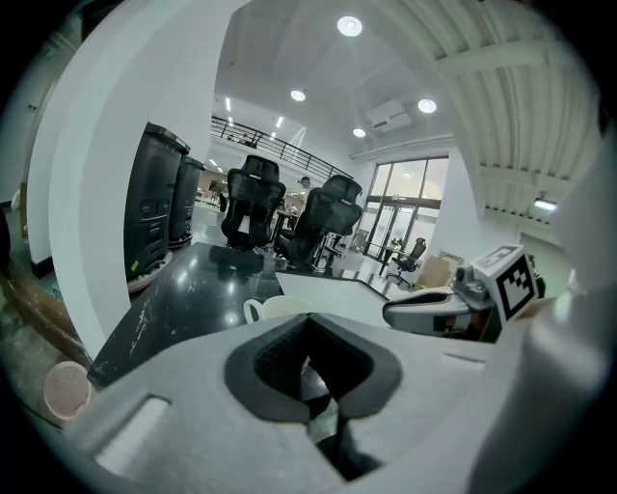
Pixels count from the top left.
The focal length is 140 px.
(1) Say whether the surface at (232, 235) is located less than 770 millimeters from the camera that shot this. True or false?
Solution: false
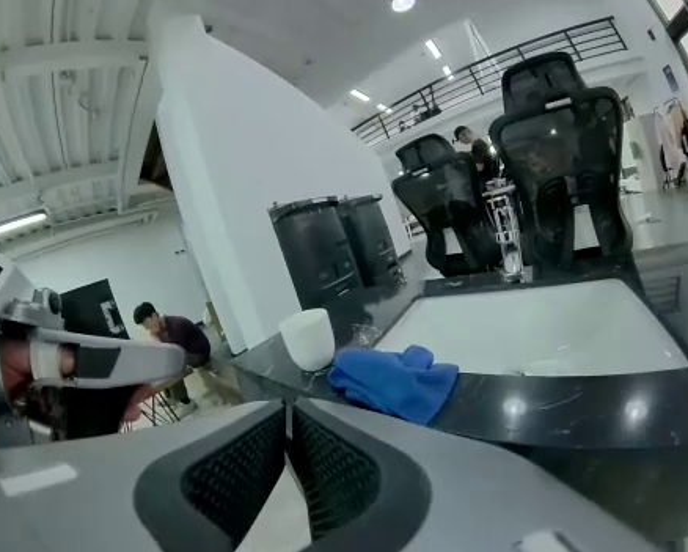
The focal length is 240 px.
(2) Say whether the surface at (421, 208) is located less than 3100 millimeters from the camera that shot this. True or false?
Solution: true
